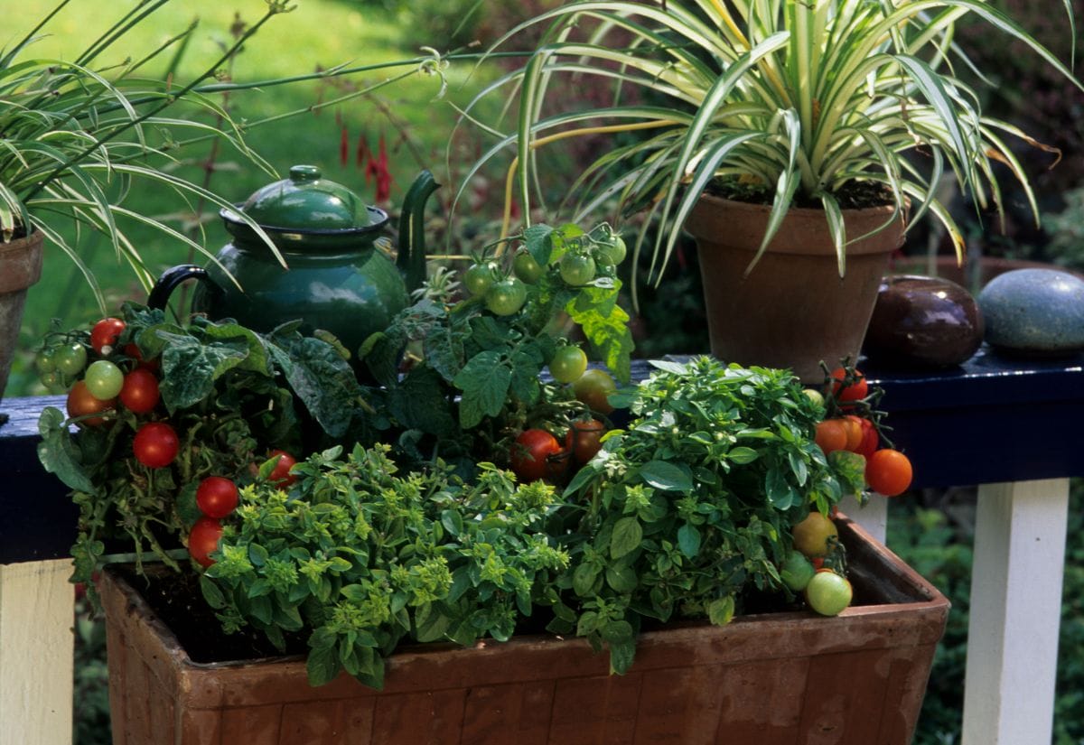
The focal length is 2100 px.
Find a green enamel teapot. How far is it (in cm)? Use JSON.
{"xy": [313, 261], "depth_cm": 164.3}
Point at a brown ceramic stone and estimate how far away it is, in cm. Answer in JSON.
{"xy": [922, 322], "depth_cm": 183.2}
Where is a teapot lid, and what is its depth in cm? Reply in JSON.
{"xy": [307, 205], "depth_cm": 164.0}
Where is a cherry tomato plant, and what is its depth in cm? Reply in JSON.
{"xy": [180, 423], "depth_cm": 151.7}
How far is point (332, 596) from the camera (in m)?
1.41
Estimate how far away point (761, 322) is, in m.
1.79
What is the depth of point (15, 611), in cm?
166.9
